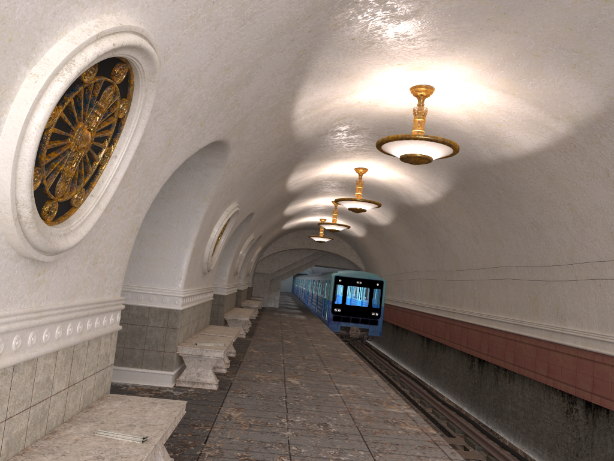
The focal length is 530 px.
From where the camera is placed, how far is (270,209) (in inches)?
528

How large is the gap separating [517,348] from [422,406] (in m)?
3.42

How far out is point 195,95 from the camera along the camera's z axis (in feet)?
12.6

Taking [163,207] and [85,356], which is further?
[163,207]

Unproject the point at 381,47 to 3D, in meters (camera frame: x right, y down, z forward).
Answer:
(0.74, -1.82, 5.29)

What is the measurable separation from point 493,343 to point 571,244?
142 inches

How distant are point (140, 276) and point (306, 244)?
1888 centimetres

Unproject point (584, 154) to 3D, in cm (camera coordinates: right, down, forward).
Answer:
(326, -89, 624)

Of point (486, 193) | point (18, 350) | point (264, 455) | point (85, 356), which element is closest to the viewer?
point (18, 350)

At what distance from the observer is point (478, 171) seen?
28.6 feet

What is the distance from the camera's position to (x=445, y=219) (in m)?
11.9

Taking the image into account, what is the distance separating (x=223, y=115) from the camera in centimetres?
474

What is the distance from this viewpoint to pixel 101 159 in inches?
115

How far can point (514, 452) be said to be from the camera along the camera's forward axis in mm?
8886

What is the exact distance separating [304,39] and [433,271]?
1103 centimetres

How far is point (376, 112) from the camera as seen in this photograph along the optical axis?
7.52m

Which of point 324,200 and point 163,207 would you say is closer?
point 163,207

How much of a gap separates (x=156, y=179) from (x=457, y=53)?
338 cm

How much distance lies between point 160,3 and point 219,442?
145 inches

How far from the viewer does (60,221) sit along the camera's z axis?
8.90ft

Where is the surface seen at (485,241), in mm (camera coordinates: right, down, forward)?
(3511, 206, 10431)

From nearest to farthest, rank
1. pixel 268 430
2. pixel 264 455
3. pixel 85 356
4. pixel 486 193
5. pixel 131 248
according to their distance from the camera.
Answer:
pixel 85 356
pixel 131 248
pixel 264 455
pixel 268 430
pixel 486 193

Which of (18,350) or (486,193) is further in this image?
(486,193)
